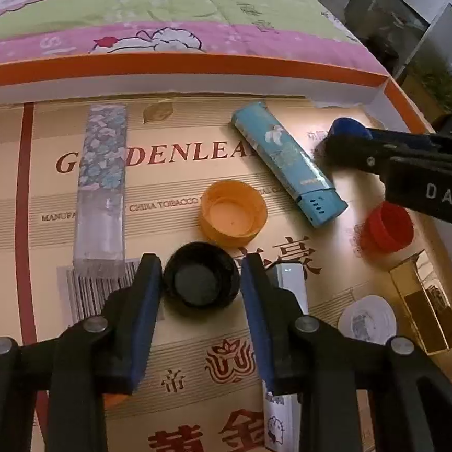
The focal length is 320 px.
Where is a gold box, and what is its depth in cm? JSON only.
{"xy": [425, 304], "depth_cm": 13.4}
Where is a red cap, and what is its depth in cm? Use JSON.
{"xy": [386, 227], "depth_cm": 16.4}
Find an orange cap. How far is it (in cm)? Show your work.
Position in the image: (234, 213)
Edges: (200, 200), (263, 227)
Span in pixels = sqrt((263 - 200)^2 + (227 - 200)^2) = 69 px
Real span: about 3.1 cm
Distance = focal length * real span / span in pixels = 320 * 3.1 / 69 = 14.4 cm
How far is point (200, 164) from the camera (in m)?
0.167
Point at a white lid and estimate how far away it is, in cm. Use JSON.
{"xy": [367, 320], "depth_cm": 12.7}
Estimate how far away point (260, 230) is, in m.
0.140
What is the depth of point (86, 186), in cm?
12.2
